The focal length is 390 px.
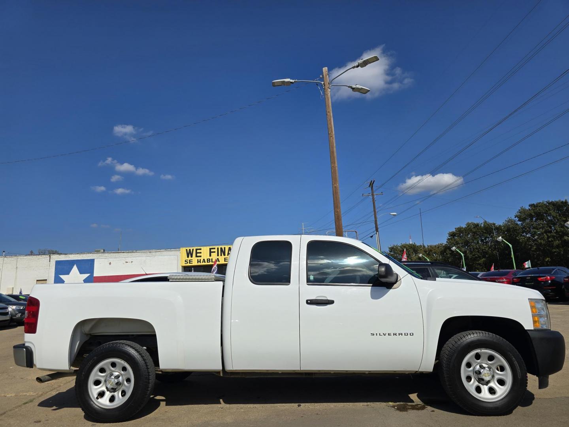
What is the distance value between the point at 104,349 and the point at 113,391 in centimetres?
47

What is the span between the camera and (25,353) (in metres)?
4.34

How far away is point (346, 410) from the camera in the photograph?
14.4 feet

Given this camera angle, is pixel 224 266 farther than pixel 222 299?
Yes

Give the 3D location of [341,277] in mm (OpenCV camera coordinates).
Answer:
(643, 724, 4449)

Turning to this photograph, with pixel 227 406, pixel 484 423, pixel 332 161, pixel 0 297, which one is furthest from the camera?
pixel 0 297

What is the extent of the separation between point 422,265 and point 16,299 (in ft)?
75.3

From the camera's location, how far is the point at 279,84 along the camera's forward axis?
42.5 ft

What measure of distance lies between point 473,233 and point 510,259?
971 centimetres

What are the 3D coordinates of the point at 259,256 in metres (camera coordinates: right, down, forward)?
(-0.29, 0.50, 4.59)

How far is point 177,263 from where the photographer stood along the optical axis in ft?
137

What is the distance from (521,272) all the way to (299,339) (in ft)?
53.5

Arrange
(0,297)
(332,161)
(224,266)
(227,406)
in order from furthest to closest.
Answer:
(224,266) > (0,297) > (332,161) > (227,406)

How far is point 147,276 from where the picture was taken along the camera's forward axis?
7113 millimetres

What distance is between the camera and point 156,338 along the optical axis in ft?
15.0

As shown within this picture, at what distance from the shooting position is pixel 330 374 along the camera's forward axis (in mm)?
4617

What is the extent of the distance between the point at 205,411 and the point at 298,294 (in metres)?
1.78

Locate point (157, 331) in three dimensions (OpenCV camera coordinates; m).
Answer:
(-1.41, 1.31, 4.36)

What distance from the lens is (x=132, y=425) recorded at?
4.18m

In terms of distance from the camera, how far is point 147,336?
4.68m

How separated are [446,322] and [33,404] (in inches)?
209

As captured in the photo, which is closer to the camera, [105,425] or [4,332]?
[105,425]

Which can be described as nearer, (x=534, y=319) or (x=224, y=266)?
(x=534, y=319)
